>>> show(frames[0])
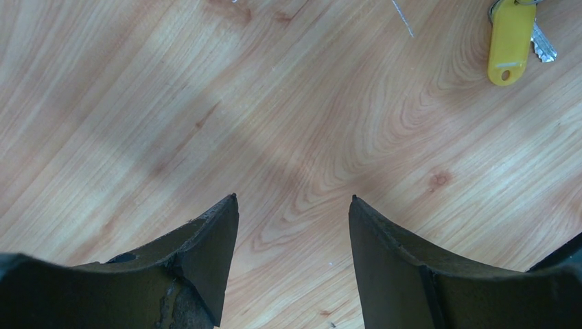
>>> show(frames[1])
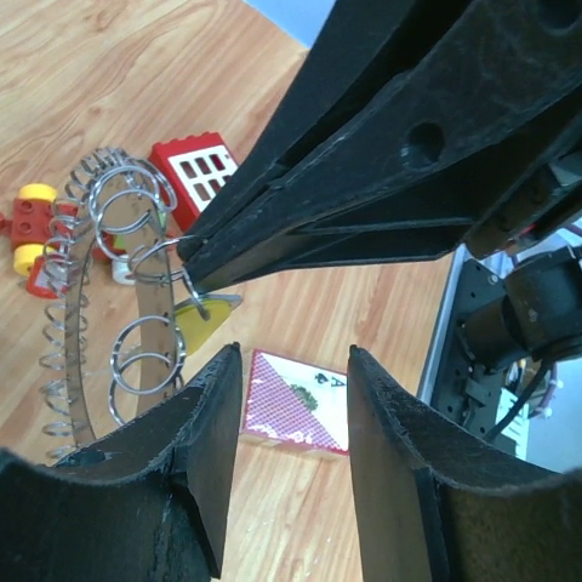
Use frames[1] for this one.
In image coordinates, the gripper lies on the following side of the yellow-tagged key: right.
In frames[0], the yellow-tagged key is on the right.
